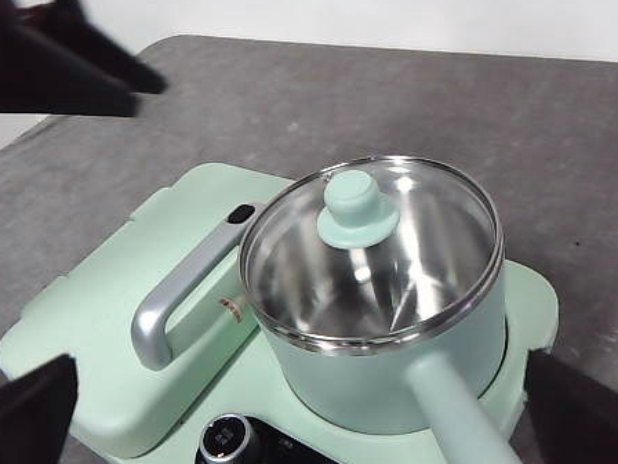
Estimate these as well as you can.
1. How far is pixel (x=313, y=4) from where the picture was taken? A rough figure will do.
90 centimetres
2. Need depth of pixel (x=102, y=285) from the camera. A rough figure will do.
49 centimetres
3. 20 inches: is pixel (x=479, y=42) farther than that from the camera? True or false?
True
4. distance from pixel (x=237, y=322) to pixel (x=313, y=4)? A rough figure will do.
61 centimetres
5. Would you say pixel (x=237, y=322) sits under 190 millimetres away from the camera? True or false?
False
